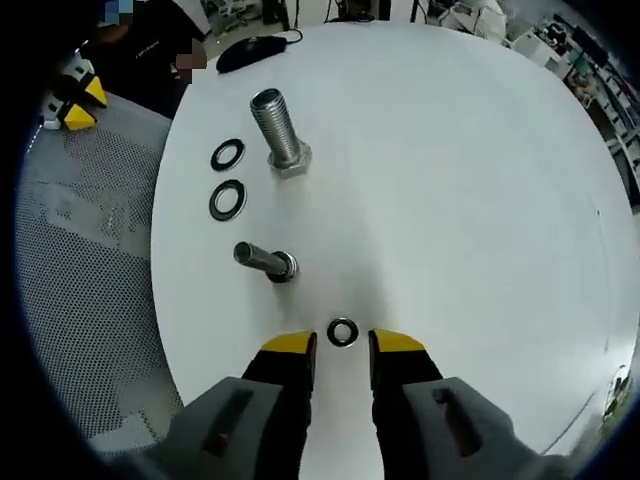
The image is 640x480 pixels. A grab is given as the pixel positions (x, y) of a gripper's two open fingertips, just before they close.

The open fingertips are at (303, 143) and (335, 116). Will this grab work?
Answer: No

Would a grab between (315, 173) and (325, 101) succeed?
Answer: No

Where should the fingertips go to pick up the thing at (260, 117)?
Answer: [[260, 153], [298, 115]]

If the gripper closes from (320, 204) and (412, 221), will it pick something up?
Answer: No

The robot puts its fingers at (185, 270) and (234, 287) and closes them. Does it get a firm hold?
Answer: No

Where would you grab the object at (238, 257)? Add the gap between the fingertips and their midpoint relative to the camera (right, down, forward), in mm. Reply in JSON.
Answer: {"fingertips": [[257, 291], [278, 234]], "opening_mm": 32, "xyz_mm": [-33, 12, 103]}

